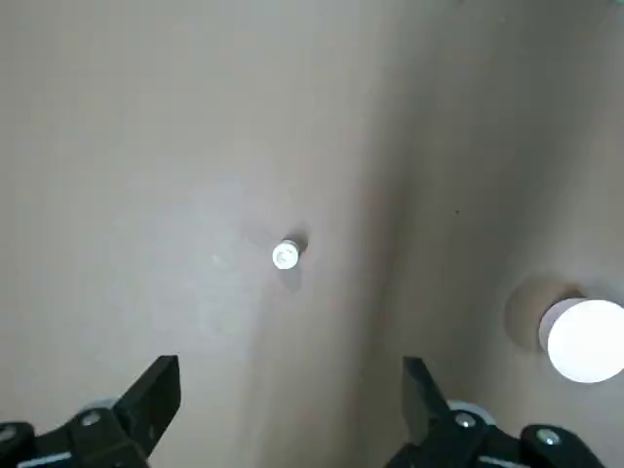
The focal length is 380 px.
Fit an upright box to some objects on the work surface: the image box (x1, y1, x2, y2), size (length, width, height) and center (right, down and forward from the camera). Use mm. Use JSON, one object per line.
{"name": "white cylinder", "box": [272, 240, 299, 270], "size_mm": [34, 31, 51], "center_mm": [-33, 25, 514]}

